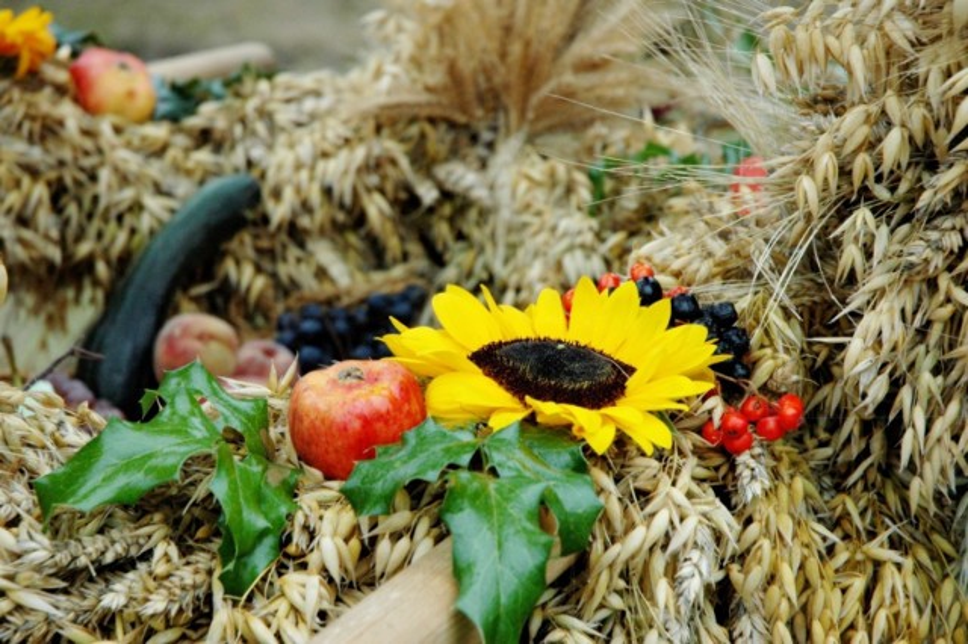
the sunflower @ [558, 363] ↔ the green cucumber @ [159, 289] distance: 20.6 inches.
sensor-to-sunflower @ [558, 363] distance: 29.2 inches.
closer one (the wooden stick @ [214, 62], the green cucumber @ [159, 289]): The green cucumber.
the small red apple @ [351, 413] distance from the wooden stick @ [214, 62]: 30.9 inches.
distance from camera to the spot at pixel [605, 473]: 28.6 inches.
camera depth of the spot at pixel [669, 362]: 29.7 inches.
the small red apple @ [351, 413] range from camera: 28.6 inches.
the spot at pixel [861, 161] depth estimate: 29.6 inches.
